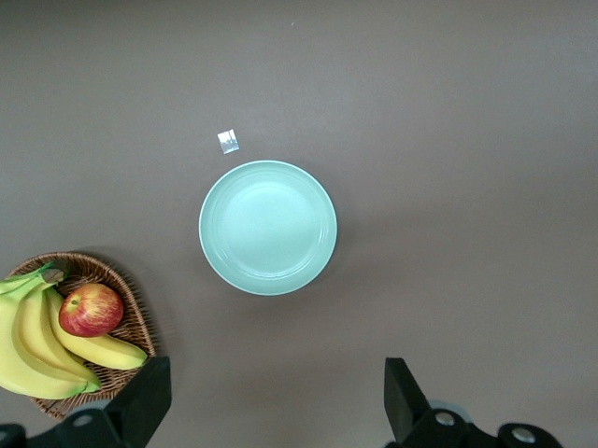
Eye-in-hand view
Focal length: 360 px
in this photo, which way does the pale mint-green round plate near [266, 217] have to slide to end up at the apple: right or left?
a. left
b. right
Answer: a
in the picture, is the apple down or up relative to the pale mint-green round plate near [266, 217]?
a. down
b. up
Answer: a
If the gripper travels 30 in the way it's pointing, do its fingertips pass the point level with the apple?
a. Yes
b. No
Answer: a
